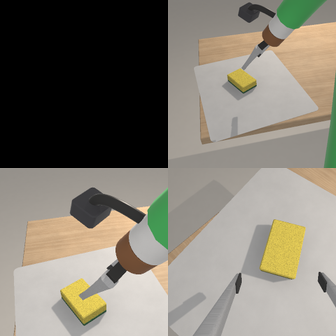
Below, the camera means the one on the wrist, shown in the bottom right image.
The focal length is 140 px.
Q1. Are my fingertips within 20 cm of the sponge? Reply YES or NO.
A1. YES

